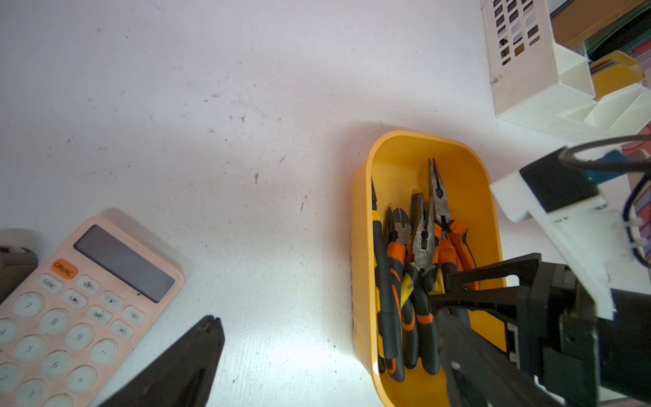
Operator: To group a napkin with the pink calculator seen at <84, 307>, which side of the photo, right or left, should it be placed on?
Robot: left
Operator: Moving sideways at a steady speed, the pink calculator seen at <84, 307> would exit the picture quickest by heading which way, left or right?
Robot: left
